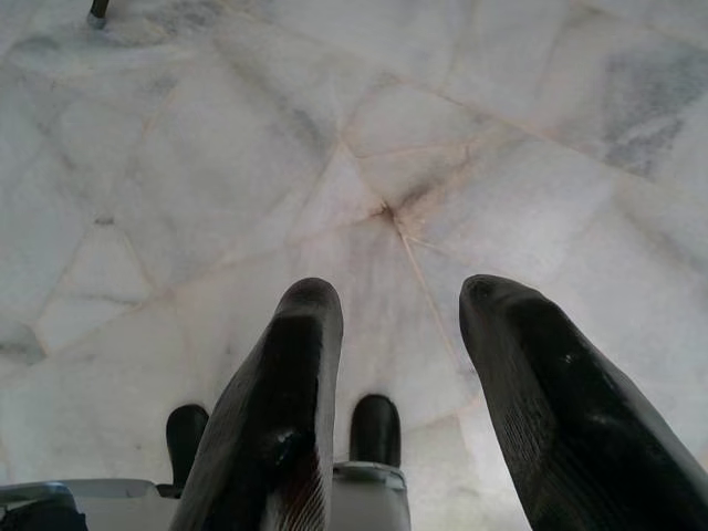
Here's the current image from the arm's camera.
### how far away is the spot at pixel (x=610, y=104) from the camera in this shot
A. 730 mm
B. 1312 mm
A

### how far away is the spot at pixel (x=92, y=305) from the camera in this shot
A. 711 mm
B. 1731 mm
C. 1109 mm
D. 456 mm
A

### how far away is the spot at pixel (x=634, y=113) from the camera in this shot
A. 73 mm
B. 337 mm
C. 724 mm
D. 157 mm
C

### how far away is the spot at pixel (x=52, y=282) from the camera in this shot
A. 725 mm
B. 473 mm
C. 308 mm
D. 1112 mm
A

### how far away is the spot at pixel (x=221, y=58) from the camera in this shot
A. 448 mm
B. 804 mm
B

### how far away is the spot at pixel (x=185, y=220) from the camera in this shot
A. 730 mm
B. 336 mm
A

